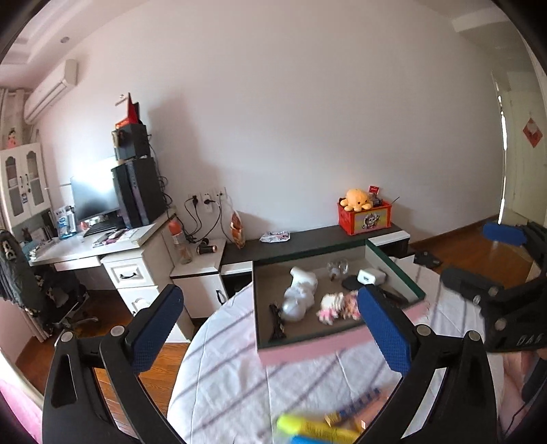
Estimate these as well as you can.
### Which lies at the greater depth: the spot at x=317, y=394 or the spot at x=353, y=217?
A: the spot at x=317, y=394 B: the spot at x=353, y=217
B

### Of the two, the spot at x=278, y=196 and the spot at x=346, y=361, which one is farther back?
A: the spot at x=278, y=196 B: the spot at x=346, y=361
A

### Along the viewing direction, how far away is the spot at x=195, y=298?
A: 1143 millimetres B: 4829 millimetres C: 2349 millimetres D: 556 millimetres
A

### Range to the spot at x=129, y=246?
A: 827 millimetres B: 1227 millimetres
A

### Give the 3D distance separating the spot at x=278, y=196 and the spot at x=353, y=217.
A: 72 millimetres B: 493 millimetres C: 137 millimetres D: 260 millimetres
B

